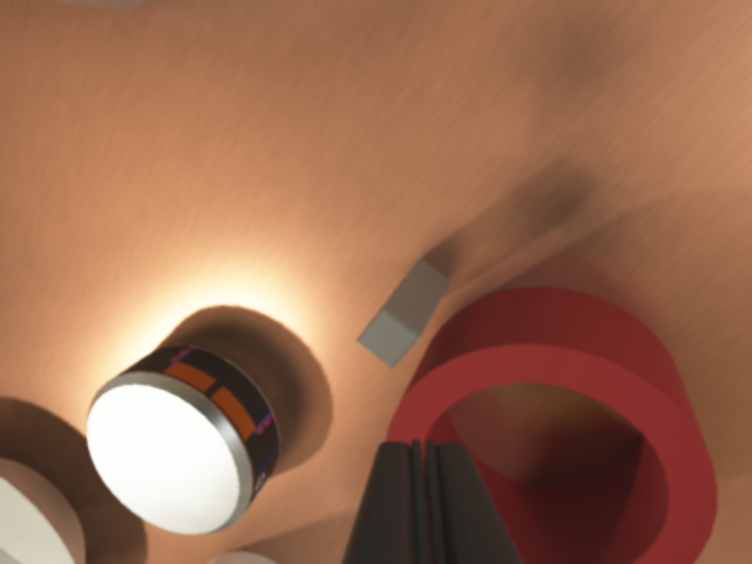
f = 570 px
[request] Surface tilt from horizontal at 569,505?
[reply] 90 deg.
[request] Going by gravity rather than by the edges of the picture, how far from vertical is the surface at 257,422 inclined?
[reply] 0 deg.
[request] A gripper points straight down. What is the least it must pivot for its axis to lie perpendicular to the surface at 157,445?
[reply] 0 deg.
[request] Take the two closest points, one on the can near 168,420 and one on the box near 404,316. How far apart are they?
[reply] 84 millimeters.
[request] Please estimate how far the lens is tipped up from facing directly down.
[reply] 27 deg.
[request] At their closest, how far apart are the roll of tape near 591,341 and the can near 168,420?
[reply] 68 millimeters.
